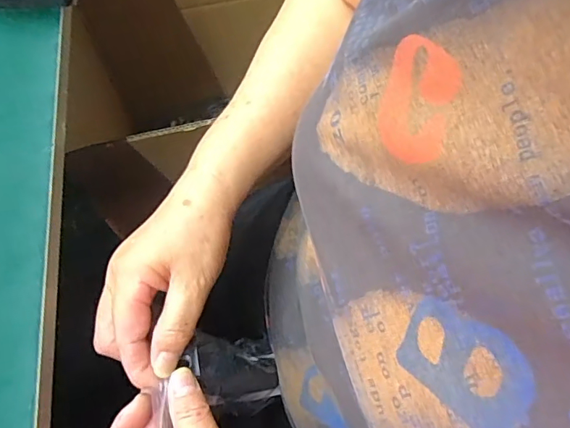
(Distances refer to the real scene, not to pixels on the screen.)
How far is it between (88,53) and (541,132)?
2.220 feet

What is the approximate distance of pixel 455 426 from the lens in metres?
0.18

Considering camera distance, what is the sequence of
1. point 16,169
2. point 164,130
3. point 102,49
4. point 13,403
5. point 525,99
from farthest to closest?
point 102,49
point 164,130
point 16,169
point 13,403
point 525,99

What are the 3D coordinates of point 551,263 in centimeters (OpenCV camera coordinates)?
(7.8, 1.4, 14.4)

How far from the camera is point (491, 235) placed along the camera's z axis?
0.527 ft

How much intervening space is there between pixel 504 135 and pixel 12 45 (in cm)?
39.4

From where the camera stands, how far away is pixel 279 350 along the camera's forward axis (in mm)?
360

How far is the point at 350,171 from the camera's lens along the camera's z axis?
0.698ft

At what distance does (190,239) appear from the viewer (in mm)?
299

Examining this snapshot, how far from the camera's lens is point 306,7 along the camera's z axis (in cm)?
34.5

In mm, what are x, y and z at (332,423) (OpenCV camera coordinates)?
(31, 140, 326)

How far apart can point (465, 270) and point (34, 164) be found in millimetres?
302

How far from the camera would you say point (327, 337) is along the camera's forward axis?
29.1 centimetres

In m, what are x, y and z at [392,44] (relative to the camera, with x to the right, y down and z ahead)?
(0.042, -0.066, 0.181)

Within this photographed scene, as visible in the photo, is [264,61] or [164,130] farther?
[164,130]

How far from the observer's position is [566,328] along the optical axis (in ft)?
0.45

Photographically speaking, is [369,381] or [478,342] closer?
[478,342]

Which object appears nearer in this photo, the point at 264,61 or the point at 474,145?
the point at 474,145

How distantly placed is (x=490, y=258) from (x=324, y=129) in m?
0.10

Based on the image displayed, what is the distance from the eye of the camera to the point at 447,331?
0.18 meters

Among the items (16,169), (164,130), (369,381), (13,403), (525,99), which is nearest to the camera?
(525,99)

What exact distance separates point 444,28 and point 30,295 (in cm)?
28.4

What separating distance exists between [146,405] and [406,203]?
22.1 centimetres
